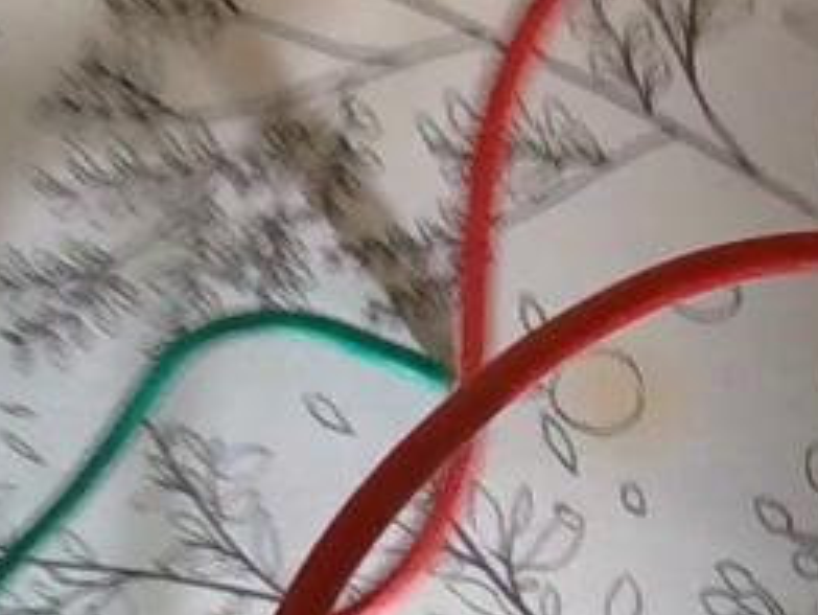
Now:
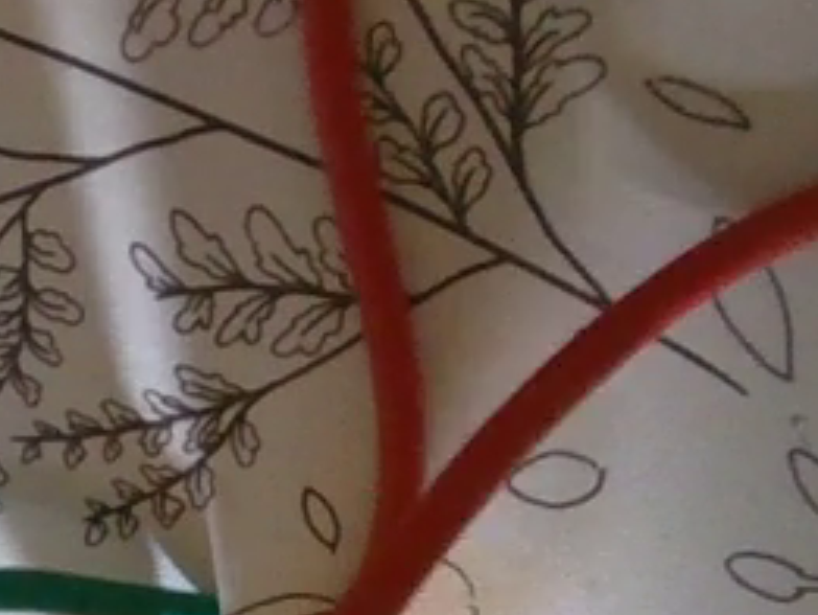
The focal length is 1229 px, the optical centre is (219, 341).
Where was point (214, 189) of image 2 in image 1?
[480, 85]
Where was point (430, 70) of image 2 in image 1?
[634, 4]
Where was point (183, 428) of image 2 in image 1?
[444, 252]
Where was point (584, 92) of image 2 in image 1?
[740, 20]
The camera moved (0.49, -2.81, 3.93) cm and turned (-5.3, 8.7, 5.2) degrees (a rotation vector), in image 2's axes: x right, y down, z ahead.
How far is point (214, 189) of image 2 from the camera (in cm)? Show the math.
In image 1: (480, 85)
Lens distortion: small
Corrected for the turn = (480, 85) rotated by (5.3, -8.7, -5.2) degrees = (264, -45)
Disparity in y = -45 - 189 = -234 px
Pixels from centre = -45 - 341 = -386 px
Depth = (focal length · move down - pixels from centre · move ahead) / disparity = (1229 · (-2.81) - (-386) · 3.93) / (-234) = (-3453.49 - (-1516.98)) / (-234) = -1936.51 / (-234) = 8.3 cm
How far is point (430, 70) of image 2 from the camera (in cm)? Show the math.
In image 1: (634, 4)
Lens distortion: small
Corrected for the turn = (634, 4) rotated by (5.3, -8.7, -5.2) degrees = (408, -135)
Disparity in y = -135 - 70 = -205 px
Pixels from centre = -135 - 341 = -476 px
Depth = (focal length · move down - pixels from centre · move ahead) / disparity = (1229 · (-2.81) - (-476) · 3.93) / (-205) = (-3453.49 - (-1870.68)) / (-205) = -1582.81 / (-205) = 7.7 cm
